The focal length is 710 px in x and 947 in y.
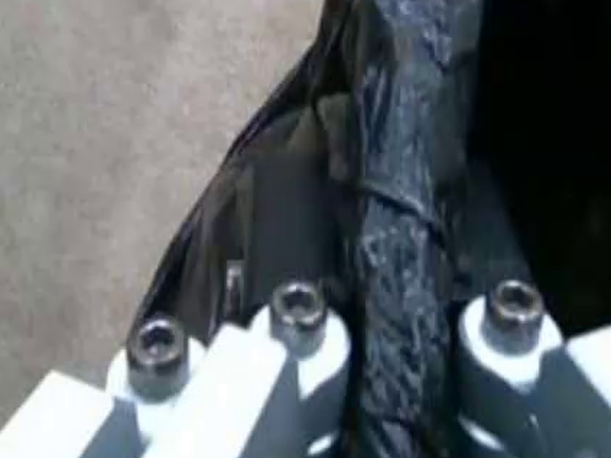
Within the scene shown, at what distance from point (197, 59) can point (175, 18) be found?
0.034m

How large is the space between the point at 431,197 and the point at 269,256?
0.024 metres

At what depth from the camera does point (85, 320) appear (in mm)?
443

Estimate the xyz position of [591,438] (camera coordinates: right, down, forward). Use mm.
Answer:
(32, 17, 81)

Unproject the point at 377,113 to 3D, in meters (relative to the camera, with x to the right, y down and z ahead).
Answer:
(0.011, -0.013, 0.105)

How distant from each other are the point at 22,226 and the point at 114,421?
40.1cm

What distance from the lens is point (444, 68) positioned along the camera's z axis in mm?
109

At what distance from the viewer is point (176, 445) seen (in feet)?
0.250

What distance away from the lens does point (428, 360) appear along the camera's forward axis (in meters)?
0.095

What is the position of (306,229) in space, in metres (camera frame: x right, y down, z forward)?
(0.000, 0.000, 0.108)

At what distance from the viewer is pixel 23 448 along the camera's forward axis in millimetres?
78

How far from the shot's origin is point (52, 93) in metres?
0.497

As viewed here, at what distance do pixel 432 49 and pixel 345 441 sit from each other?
46 mm

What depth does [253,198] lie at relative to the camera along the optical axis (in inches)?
4.45

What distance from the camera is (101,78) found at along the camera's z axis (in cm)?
51.4

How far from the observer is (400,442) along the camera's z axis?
9.2 cm
